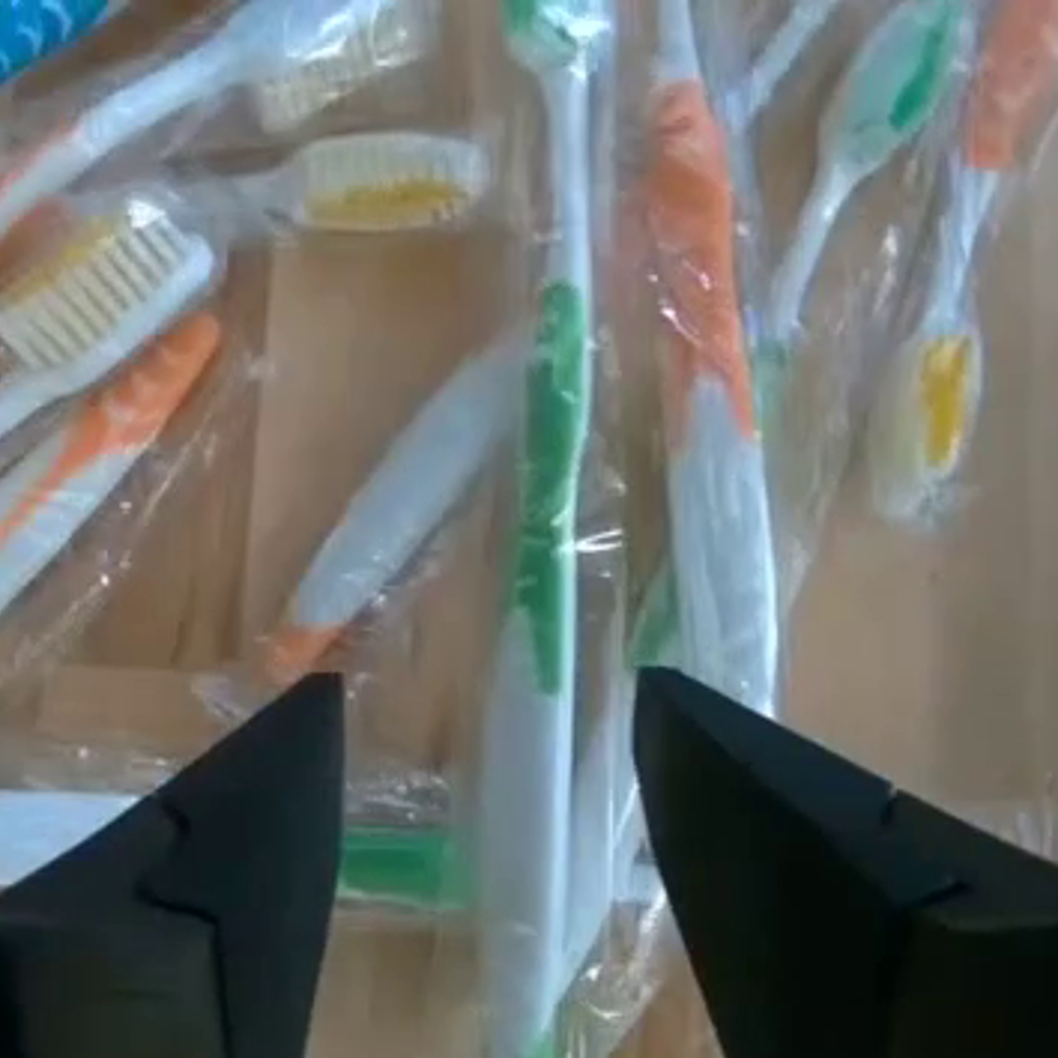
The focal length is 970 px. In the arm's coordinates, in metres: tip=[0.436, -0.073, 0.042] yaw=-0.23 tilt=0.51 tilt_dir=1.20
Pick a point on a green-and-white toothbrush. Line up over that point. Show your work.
Green-and-white toothbrush: at (530, 661)
Going straight down, the gripper lands at: (465, 697)
Error right in the image ≈ 0.009 m
Error up in the image ≈ 0.005 m
Image right, in the arm's axes = (cos(yaw), sin(yaw)) = (cos(-0.23), sin(-0.23)) = (0.974, -0.228)
Image up, in the arm's axes = (-sin(yaw), cos(yaw)) = (0.228, 0.974)
Move = error right × image right + error up × image up = 0.009 × (0.974, -0.228) + 0.005 × (0.228, 0.974) = (0.010, 0.003) m
Target = tip + move = (0.436, -0.073) + (0.010, 0.003) = (0.446, -0.070) m
Distance to move = √(0.010² + 0.003²) = 0.010 m
Lined up before moving (within 0.02 m)? 0.010 < 0.02, so yes
